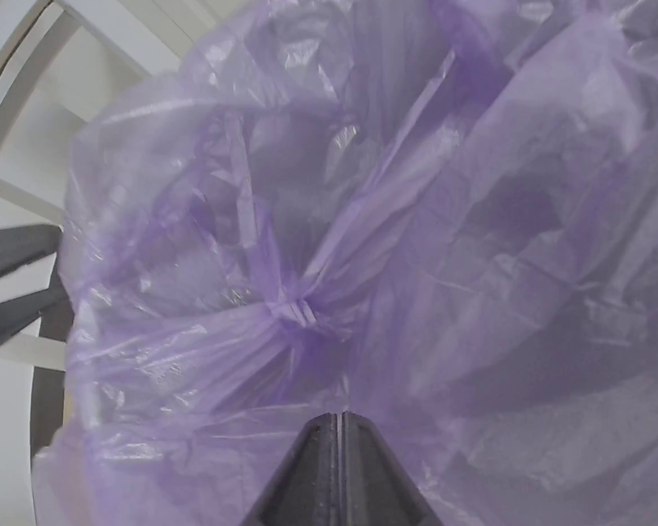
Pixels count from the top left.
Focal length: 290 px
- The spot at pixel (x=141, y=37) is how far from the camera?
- 16.4 centimeters
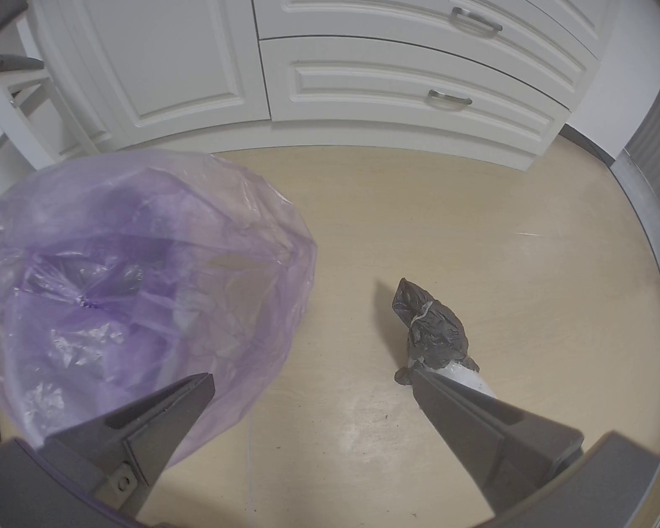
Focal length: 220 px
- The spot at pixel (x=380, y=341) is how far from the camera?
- 32.3 centimeters
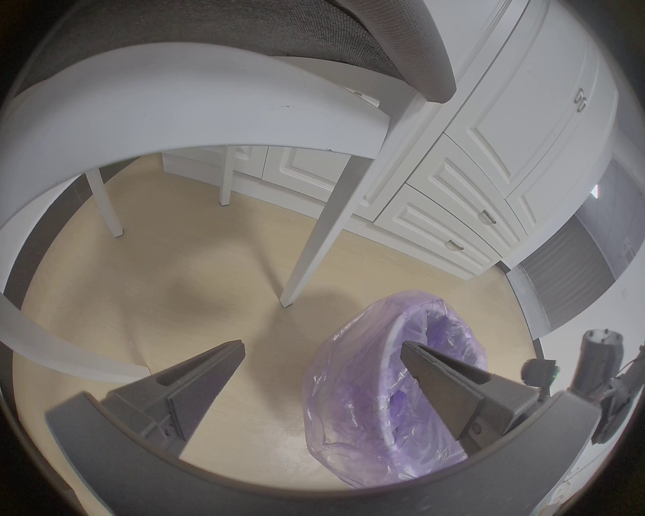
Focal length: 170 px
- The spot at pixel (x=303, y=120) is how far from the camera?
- 7.2 centimeters
